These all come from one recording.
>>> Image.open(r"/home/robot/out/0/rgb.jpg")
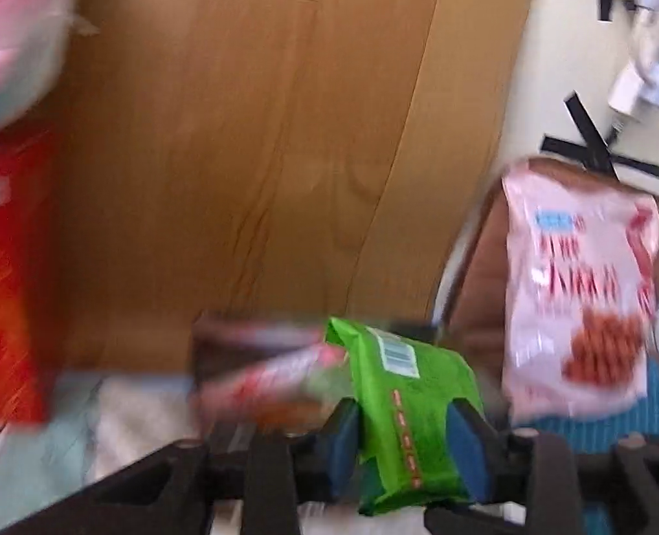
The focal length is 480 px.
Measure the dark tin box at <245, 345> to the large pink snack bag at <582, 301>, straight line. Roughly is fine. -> around 30cm
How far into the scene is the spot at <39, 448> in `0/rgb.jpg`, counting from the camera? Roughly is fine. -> around 28cm
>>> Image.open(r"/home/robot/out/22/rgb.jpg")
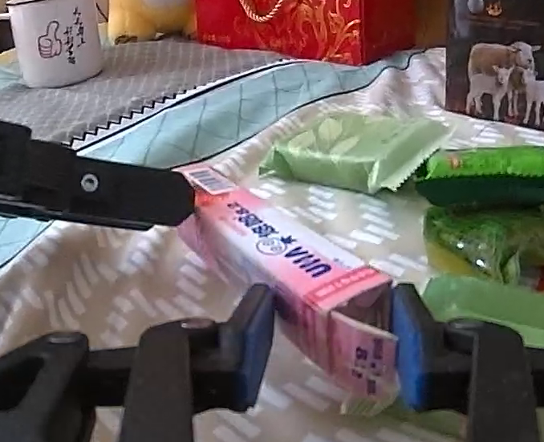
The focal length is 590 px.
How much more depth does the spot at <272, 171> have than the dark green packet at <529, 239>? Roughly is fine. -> around 10cm
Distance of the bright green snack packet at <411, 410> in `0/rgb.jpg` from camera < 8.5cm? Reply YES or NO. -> NO
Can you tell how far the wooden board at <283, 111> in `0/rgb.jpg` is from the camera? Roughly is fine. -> around 36cm
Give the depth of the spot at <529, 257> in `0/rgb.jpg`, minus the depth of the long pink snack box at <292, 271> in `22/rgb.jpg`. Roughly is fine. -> 27cm
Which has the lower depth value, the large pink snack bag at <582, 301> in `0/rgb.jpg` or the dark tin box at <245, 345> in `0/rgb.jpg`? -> the dark tin box
